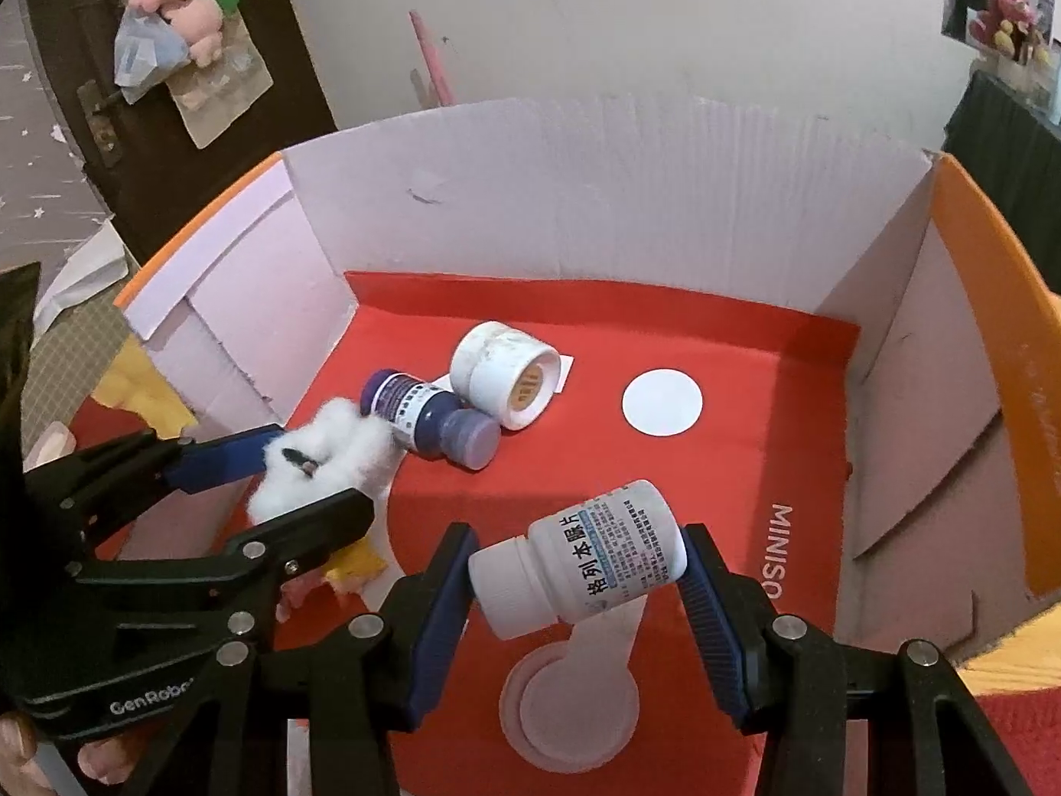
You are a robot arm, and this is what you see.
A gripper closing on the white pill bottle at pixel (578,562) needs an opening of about one inch.
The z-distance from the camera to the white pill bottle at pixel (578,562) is four inches.
